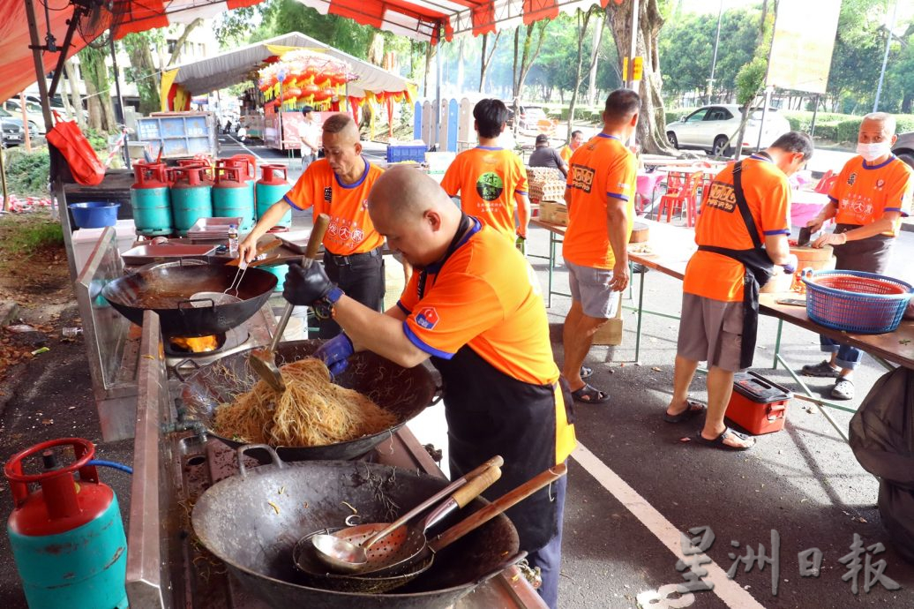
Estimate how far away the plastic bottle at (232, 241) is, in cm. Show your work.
Endpoints: (233, 224), (233, 257)
Actual span: about 22.6 cm
Apparent span = 257 - 224 = 33 px
Focal length: about 610 px
Distance = focal length * actual span / apparent span = 610 * 22.6 / 33 = 417.8 cm
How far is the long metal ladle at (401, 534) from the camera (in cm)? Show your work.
Endpoints: (315, 554), (500, 474)
Actual span: about 40.6 cm
Apparent span = sqrt((500 - 315)^2 + (554 - 474)^2) = 202 px
Distance = focal length * actual span / apparent span = 610 * 40.6 / 202 = 122.6 cm
